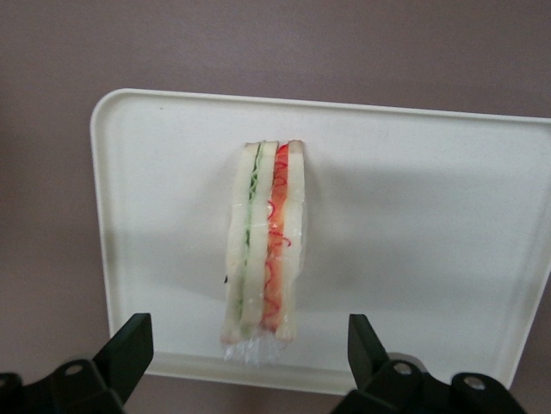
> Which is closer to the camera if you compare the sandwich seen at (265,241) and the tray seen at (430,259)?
sandwich
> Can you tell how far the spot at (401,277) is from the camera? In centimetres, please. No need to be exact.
29
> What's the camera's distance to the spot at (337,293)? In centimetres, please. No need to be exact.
30
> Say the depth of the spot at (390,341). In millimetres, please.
310
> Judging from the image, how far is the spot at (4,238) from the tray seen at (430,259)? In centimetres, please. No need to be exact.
39
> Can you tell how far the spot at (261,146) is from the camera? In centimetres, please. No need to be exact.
26
